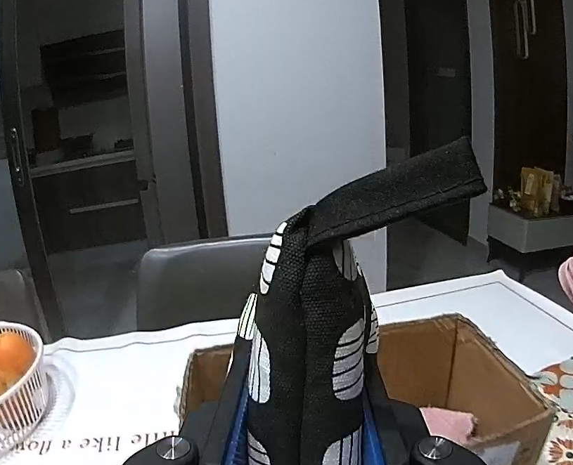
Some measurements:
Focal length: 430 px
From where this photo was taken, how far away is the open cardboard box at [491, 371]? In inches, please. Format: JSON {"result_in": 11.4}
Depth reading at the surface at [507, 256]? In inches, please. Format: JSON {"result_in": 94.5}
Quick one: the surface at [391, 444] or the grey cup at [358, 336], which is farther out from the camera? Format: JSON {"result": null}
What's the camera depth reading for the surface at [60, 142]? In inches, please. Format: JSON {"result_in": 124.5}
